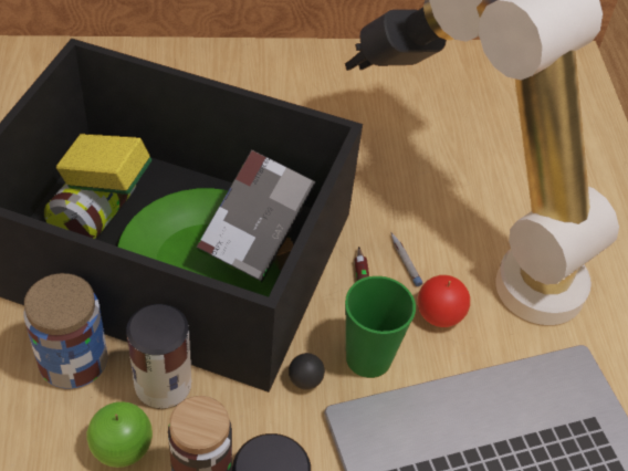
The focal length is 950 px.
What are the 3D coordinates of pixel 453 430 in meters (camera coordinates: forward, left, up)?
(1.079, -0.159, -0.222)

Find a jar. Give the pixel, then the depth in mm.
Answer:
[200, 450], 911 mm

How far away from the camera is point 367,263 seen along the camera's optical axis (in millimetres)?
1225

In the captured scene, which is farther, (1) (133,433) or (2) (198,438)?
(1) (133,433)

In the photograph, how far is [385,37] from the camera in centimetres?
119.4

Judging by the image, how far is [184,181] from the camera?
1.306m

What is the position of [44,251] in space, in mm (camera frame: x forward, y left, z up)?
(1050, 300, -18)

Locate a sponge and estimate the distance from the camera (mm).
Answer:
(104,164), 1123 mm

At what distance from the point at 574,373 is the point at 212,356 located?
43.3 centimetres

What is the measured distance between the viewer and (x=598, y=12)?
100.5 centimetres

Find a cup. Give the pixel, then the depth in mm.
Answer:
(380,314), 1126 mm

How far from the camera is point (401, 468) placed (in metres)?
1.044

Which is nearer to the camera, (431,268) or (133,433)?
(133,433)

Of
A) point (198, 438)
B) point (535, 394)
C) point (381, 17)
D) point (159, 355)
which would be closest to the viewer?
point (198, 438)

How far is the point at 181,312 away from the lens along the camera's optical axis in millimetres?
1044

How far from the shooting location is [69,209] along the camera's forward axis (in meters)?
1.153

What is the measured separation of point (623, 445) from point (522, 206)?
0.375 m

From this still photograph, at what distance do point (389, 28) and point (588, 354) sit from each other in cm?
47.3

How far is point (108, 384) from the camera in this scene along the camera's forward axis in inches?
43.25

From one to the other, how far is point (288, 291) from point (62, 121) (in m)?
0.438
